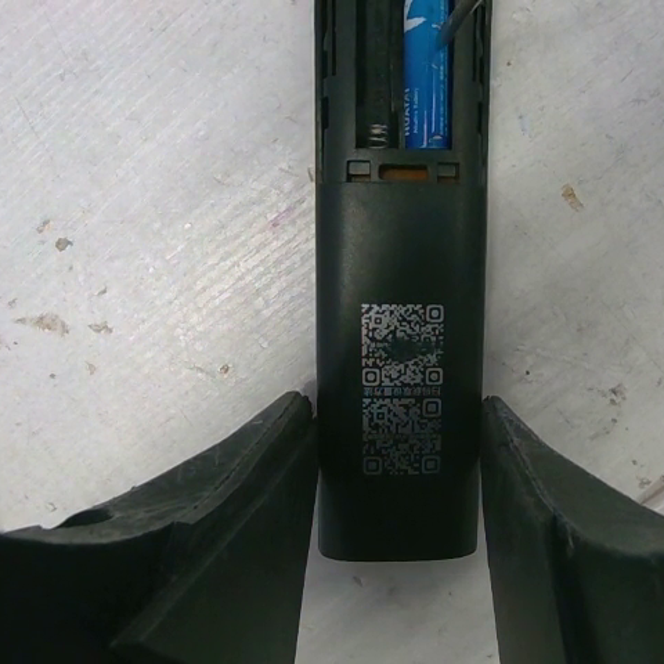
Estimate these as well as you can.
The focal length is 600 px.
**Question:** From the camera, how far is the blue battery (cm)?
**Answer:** Around 13.1 cm.

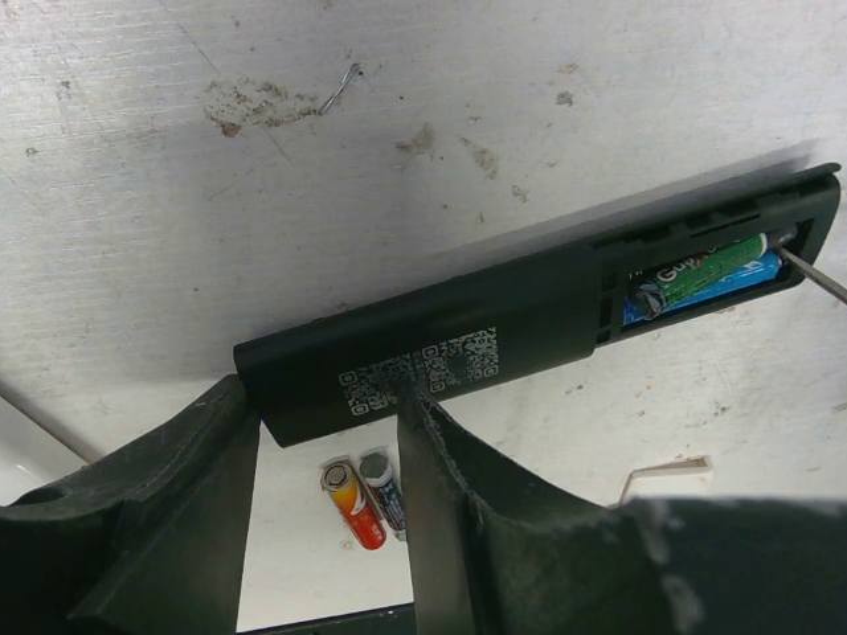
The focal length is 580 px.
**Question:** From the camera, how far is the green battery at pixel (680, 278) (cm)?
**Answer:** Around 14.0 cm.

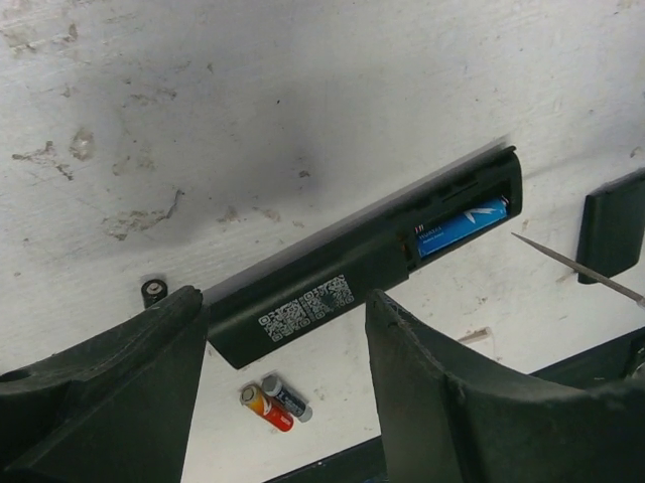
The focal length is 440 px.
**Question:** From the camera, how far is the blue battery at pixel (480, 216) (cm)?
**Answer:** Around 18.9 cm.

